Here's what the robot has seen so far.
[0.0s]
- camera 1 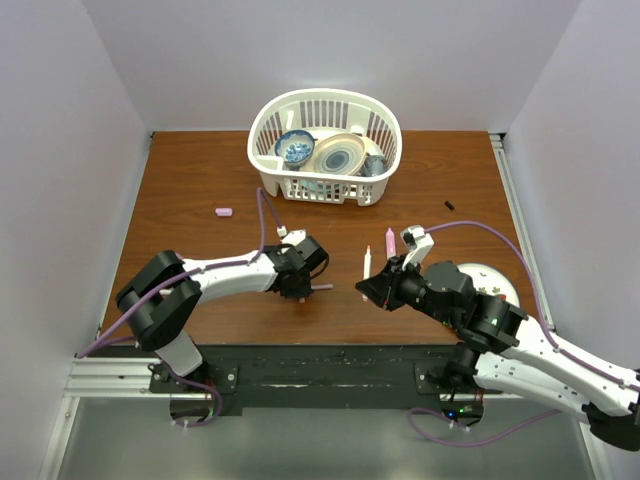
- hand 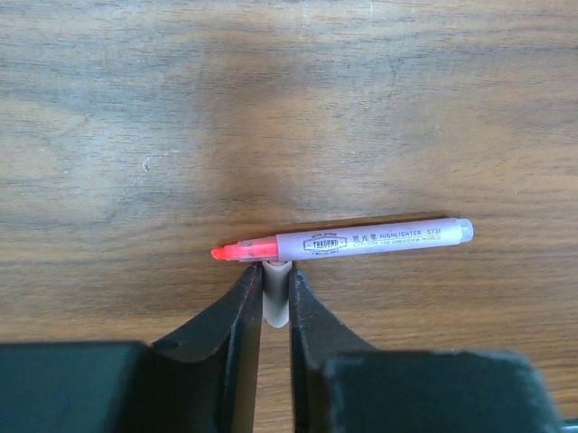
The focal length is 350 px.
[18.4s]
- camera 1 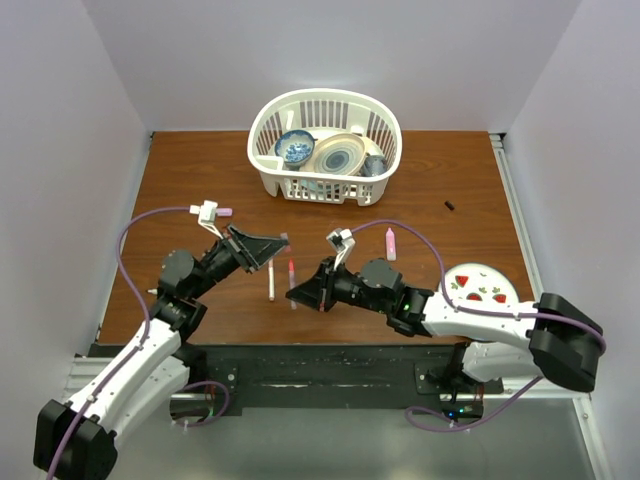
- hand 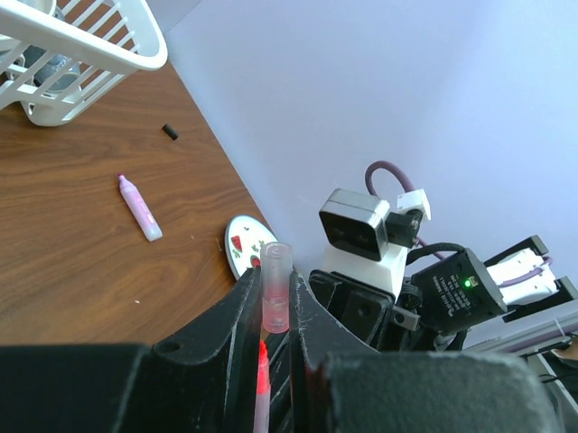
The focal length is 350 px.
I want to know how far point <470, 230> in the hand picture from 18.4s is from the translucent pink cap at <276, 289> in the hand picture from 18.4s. 71.0 centimetres
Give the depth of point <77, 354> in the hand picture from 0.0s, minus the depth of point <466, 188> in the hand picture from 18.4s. -69.6 centimetres
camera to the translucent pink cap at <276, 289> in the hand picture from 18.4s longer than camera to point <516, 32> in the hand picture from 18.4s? no
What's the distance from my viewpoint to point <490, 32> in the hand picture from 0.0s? 12.1 centimetres
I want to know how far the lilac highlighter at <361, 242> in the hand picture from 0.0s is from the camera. 14.0 centimetres
